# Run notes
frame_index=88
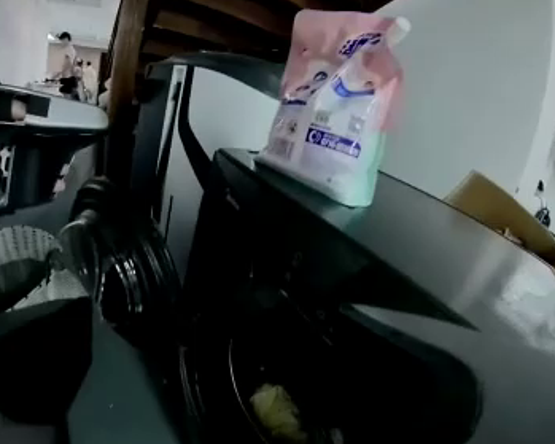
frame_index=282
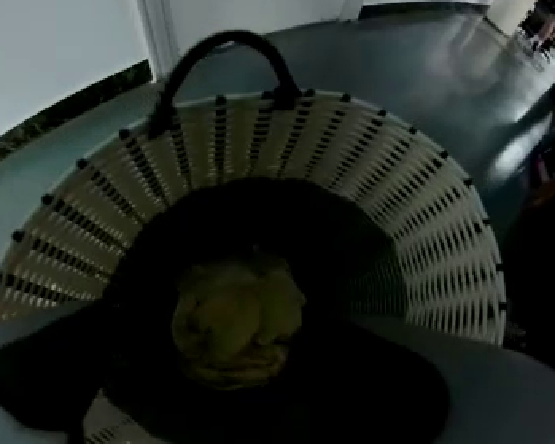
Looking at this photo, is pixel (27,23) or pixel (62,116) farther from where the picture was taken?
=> Pixel (62,116).
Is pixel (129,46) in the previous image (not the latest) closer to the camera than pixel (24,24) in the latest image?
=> No.
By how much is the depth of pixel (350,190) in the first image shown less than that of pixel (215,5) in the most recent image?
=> 28.5cm.
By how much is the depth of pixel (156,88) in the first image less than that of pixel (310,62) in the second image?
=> 13.2cm.
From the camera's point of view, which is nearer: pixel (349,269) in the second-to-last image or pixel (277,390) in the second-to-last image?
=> Pixel (349,269) in the second-to-last image.
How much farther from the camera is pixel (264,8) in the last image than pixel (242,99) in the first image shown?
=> 14.8cm.
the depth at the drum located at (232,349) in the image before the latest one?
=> 53.5cm.
